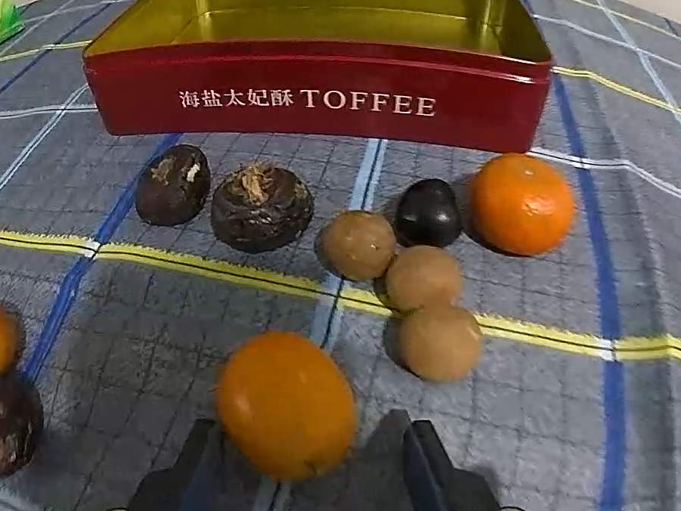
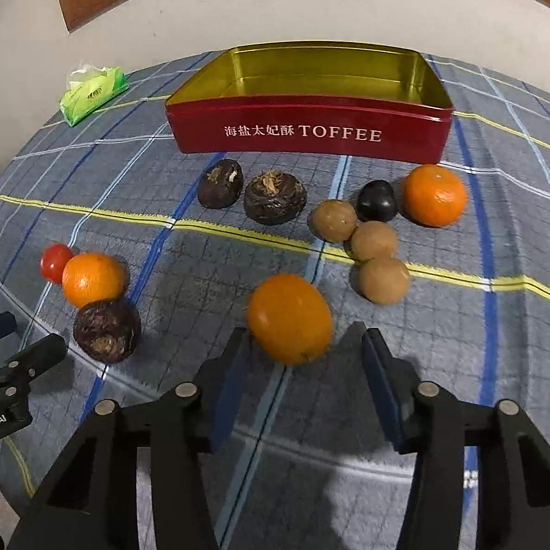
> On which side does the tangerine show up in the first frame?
right
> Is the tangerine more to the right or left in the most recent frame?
right
